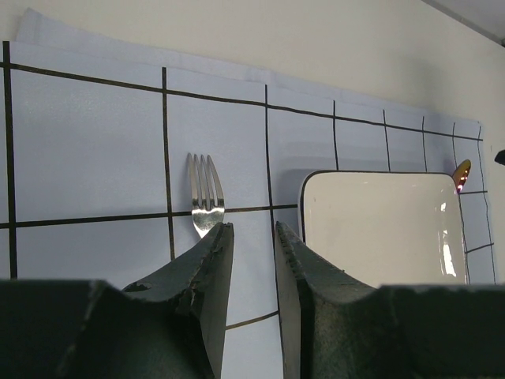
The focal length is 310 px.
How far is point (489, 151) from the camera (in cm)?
50.6
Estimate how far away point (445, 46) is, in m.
0.450
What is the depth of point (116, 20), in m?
0.194
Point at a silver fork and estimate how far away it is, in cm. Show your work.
Pixel: (207, 212)
Endpoints: (192, 195), (222, 193)
Span in the image = sqrt((222 - 192)^2 + (195 - 193)^2) = 30 px
Actual span: about 2.2 cm
Distance from the camera = focal length * actual span / span in the image = 310 * 2.2 / 30 = 22.7 cm
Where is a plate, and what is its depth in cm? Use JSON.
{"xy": [388, 228], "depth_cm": 31.8}
